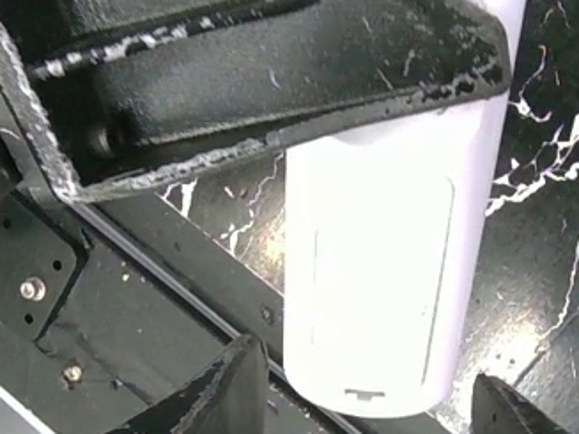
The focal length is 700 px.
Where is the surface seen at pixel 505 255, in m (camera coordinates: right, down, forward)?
(0.104, 0.018, 0.326)

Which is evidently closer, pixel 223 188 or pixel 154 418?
pixel 154 418

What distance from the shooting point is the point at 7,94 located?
0.399ft

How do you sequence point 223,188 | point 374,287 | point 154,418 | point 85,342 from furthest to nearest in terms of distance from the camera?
point 85,342
point 223,188
point 374,287
point 154,418

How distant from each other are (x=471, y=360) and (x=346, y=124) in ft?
0.788

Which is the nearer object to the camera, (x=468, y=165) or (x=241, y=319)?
(x=468, y=165)

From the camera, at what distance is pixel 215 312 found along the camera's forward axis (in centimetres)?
39.3

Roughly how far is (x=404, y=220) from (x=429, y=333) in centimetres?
3.0

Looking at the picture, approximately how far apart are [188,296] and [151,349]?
1.50 inches

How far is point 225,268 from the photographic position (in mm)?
387

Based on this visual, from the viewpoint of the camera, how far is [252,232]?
0.375 m

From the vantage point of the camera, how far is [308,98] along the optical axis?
128mm

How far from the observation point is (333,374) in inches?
6.48

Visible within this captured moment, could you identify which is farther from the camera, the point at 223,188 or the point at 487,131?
the point at 223,188

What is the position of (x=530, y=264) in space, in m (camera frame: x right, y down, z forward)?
(0.115, 0.022, 0.321)

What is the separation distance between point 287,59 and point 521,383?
25.5 cm

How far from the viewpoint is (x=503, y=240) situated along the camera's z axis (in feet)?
1.068

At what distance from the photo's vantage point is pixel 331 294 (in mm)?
156

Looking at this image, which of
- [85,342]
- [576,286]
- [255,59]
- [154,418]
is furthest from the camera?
[85,342]

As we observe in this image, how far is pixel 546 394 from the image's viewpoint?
0.321 metres

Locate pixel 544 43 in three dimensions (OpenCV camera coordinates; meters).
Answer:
(0.116, -0.079, 0.314)

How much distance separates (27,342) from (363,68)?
0.367 meters
